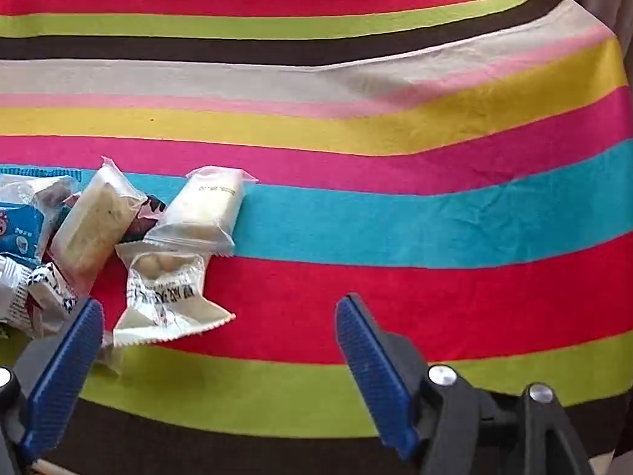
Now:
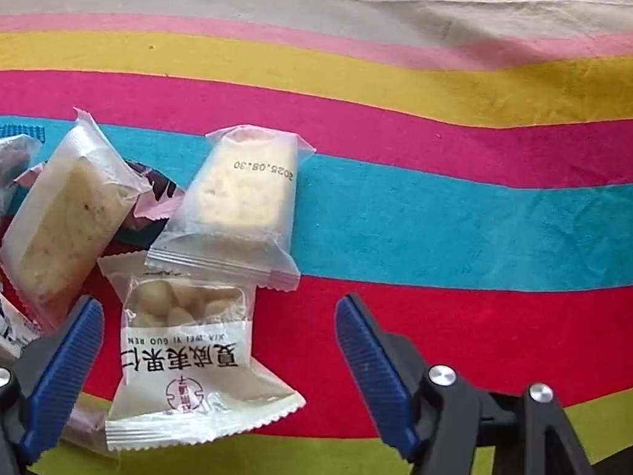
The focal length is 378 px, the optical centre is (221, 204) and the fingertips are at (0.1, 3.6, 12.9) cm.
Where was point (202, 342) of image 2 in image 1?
[175, 284]
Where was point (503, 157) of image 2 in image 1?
[414, 174]
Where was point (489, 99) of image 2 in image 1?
[404, 132]
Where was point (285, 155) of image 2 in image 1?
[232, 181]
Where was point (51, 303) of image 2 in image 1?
[84, 274]
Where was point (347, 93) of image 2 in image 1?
[287, 142]
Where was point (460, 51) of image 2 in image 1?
[381, 100]
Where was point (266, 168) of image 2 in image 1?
[218, 188]
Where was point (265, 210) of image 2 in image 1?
[215, 211]
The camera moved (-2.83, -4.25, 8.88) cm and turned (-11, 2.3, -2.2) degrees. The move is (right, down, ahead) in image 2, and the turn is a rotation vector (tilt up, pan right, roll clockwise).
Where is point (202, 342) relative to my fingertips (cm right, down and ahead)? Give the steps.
In image 1: (175, 284)
Lens distortion: small
With the camera's turn undone = (175, 284) rotated by (11, -2.3, 2.2) degrees = (159, 208)
Disparity in y = 208 − 342 = -134 px
Pixels from centre = 208 − 204 = 4 px
Depth = (focal length × move down − pixels from centre × move ahead) ÷ disparity = (378 × (-4.25) − 4 × 8.88) ÷ (-134) = (-1606.5 − 35.52) ÷ (-134) = -1642.02 ÷ (-134) = 12.3 cm
Right of the camera ≈ -0.6 cm
Down from the camera ≈ 4.7 cm
From the fingertips = (right, down, depth) − fingertips = (-0.6, 4.7, 12.3) − (0.1, 3.6, 12.9) = (-0.7, 1.1, -0.6) cm
Would closing now pinch that exact spot? yes
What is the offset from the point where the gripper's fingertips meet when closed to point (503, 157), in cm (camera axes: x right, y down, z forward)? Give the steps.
In image 1: (414, 174)
Lens distortion: too large to triangulate
Depth by eye ≈ 18.6 cm
Right of the camera ≈ 17.6 cm
Down from the camera ≈ -2.9 cm
From the fingertips = (right, down, depth) − fingertips = (17.6, -2.9, 18.6) − (0.1, 3.6, 12.9) = (17.5, -6.5, 5.7) cm
Would closing now pinch that exact spot? no
